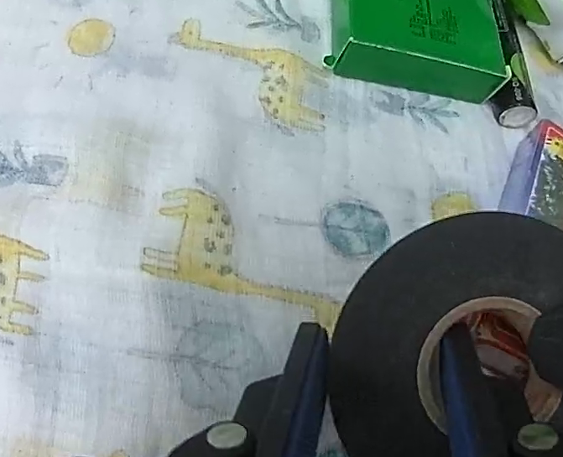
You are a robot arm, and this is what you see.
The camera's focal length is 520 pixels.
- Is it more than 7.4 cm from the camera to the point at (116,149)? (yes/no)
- Yes
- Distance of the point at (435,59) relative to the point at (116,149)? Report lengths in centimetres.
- About 10.4 cm
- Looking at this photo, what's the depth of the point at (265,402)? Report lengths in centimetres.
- About 9.4 cm
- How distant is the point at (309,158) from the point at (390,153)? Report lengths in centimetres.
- About 2.7 cm
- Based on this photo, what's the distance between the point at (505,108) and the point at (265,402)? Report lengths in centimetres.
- About 13.4 cm
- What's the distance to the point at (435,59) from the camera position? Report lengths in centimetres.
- About 15.6 cm
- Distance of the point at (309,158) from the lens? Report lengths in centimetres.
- About 15.3 cm
